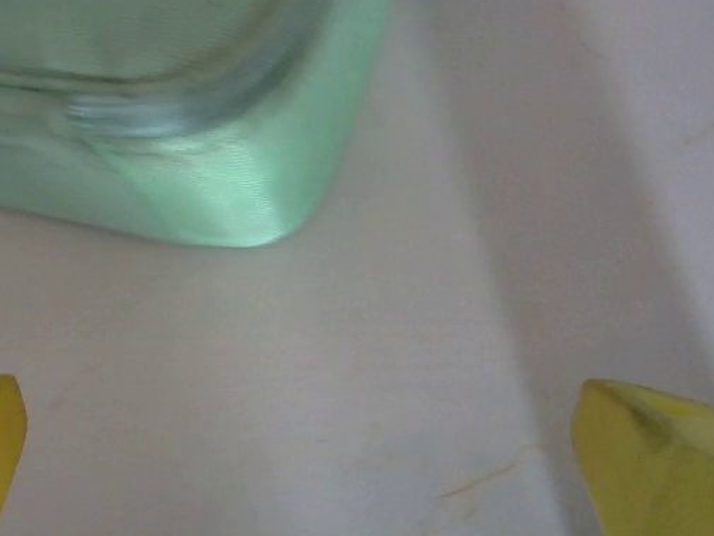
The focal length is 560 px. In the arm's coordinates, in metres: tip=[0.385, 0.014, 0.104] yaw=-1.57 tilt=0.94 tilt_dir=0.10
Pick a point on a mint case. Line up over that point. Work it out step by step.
Mint case: at (126, 37)
Spot straight below the gripper: (335, 441)
Offset right in the image ≈ -0.042 m
Offset up in the image ≈ 0.085 m
Image right, in the arm's axes = (cos(yaw), sin(yaw)) = (cos(-1.57), sin(-1.57)) = (0.001, -1.000)
Image up, in the arm's axes = (-sin(yaw), cos(yaw)) = (1.000, 0.001)
Move = offset right × image right + offset up × image up = -0.042 × (0.001, -1.000) + 0.085 × (1.000, 0.001) = (0.085, 0.042) m
Goal = tip + move = (0.385, 0.014) + (0.085, 0.042) = (0.470, 0.056) m
Distance to move = √(0.085² + 0.042²) = 0.095 m
Already lined up (within 0.02 m)? 0.095 ≥ 0.02, so no
